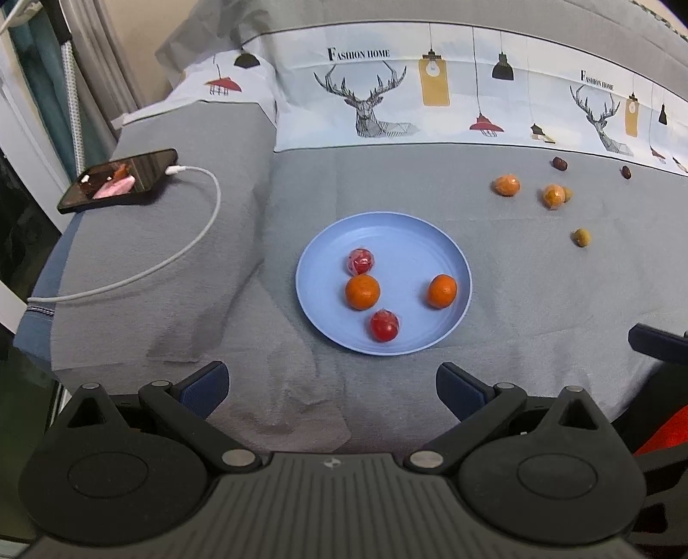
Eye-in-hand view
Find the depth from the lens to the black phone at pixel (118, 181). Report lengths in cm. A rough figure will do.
27 cm.
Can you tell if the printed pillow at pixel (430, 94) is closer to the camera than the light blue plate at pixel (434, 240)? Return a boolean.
False
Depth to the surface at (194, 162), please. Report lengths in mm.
321 mm.
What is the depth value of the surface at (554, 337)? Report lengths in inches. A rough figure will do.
12 in.
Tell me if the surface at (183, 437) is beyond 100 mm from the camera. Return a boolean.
False
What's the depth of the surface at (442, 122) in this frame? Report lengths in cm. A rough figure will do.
57 cm.
